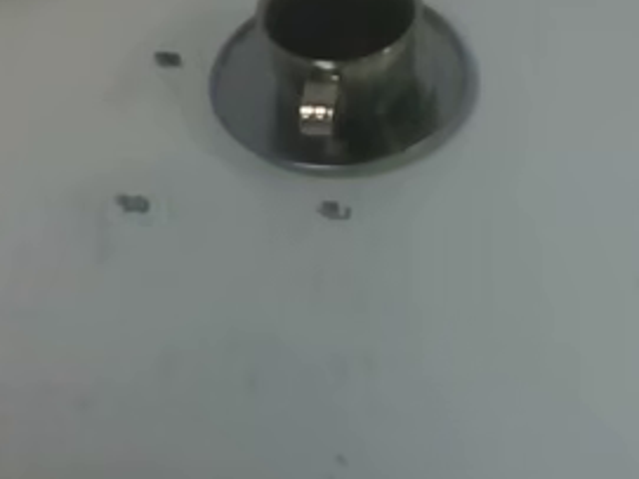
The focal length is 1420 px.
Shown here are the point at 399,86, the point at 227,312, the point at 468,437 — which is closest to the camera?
the point at 468,437

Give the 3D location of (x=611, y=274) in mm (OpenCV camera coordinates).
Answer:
(96, 12, 460)

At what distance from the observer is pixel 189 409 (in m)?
0.438

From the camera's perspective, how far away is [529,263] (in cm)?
46.6

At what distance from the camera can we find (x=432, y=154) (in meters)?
0.502

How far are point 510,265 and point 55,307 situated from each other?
150 millimetres

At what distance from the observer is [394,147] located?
0.498 m

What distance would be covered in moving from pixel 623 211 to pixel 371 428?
0.121m

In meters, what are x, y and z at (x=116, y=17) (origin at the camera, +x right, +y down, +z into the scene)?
(-0.079, -0.087, 0.566)

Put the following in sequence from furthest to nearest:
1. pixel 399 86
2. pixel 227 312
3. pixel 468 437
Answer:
1. pixel 399 86
2. pixel 227 312
3. pixel 468 437

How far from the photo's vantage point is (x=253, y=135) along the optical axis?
507 mm

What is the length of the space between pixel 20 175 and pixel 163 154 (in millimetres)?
51

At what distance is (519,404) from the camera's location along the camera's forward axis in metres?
0.429

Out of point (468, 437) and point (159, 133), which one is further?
point (159, 133)

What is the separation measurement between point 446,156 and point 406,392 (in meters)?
0.103

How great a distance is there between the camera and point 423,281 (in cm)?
46.4

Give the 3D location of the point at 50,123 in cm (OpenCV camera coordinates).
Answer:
(-9.8, -4.2, 52.8)

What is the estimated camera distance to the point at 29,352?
1.503ft

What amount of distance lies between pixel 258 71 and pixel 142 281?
0.095 meters

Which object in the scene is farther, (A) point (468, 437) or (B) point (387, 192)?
(B) point (387, 192)

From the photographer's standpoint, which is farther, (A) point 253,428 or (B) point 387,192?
(B) point 387,192

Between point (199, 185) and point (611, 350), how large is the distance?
157mm

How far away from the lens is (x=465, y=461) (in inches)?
16.45
